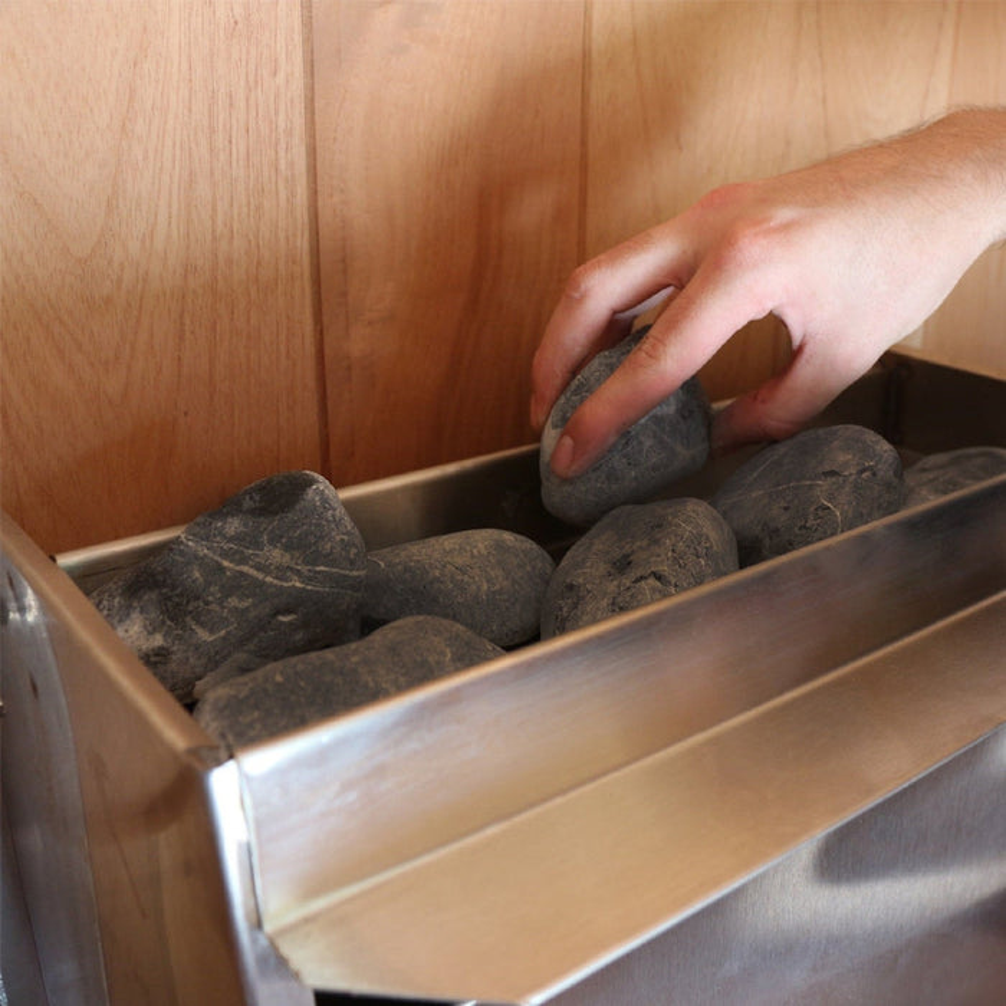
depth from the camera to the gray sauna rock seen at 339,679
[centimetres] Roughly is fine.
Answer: 65cm
